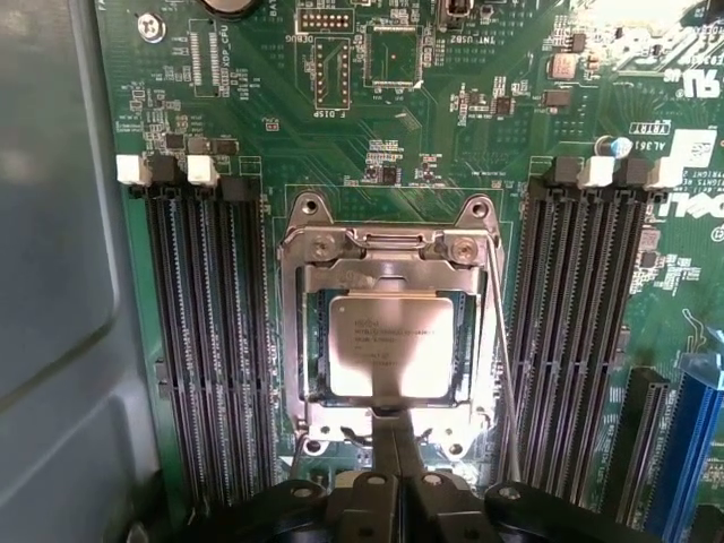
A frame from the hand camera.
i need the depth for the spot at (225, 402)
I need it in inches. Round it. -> About 7 inches
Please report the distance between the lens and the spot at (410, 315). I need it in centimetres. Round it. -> About 15 centimetres
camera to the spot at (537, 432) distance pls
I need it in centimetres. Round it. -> About 17 centimetres
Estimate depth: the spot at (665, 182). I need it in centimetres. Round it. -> About 13 centimetres
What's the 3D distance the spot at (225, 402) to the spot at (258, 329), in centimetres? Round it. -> About 3 centimetres
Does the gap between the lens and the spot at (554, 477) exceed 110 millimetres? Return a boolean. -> True
